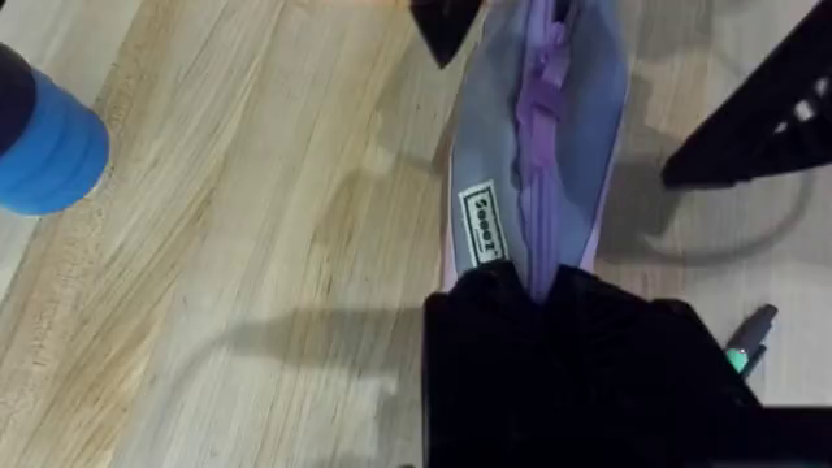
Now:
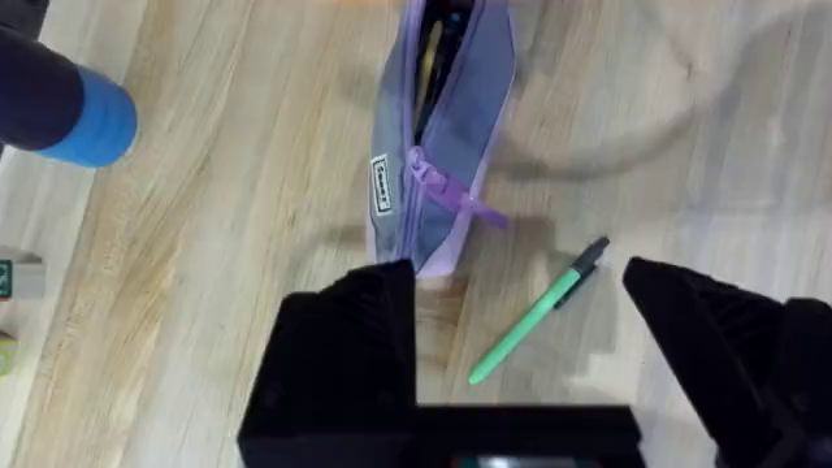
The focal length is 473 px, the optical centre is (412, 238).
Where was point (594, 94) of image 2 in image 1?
hidden
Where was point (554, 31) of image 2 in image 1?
[660, 53]
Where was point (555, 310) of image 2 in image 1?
hidden
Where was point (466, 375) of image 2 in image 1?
out of view
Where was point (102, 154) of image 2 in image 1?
[51, 193]
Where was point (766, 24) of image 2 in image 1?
out of view
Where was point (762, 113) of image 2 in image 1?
out of view
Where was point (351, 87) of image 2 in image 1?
[409, 113]
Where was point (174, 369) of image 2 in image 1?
out of view
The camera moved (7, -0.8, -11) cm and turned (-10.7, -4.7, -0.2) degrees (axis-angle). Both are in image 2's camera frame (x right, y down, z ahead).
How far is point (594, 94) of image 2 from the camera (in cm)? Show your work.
Same point in image 1: hidden, so can't triangulate
Estimated depth ≈ 36.4 cm
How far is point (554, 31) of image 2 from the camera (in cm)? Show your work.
Same point in image 1: (660, 53)
Lens distortion: small
With the camera's turn undone = (660, 53) rotated by (10.7, 4.7, 0.2) degrees = (742, -71)
Parallax in x = 742 − 554 = 188 px
Pixels from centre = 742 − 412 = 330 px
Depth = (focal length × move right − pixels from centre × move ahead) ÷ parallax = (473 × 7 − 330 × (-11)) ÷ 188 = (3311 − (-3630)) ÷ 188 = 6941 ÷ 188 = 36.9 cm
